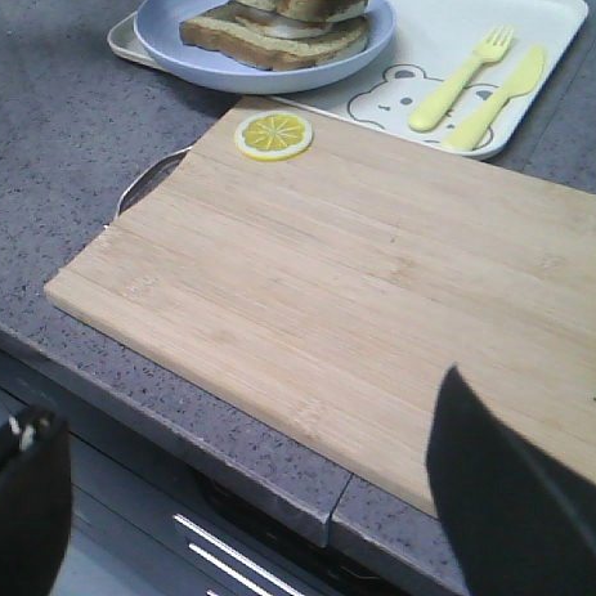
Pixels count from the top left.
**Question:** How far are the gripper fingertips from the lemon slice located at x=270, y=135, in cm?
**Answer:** around 38.2 centimetres

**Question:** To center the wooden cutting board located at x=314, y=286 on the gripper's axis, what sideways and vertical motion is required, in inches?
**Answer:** right by 1.8 inches, down by 2.8 inches

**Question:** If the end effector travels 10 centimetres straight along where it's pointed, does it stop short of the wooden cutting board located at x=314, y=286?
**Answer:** yes

